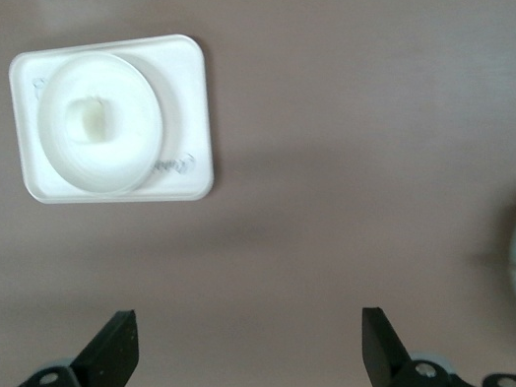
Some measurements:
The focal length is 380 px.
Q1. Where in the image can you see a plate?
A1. <144, 151>

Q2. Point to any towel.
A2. No towel in this image

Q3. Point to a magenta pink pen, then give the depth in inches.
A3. Not found

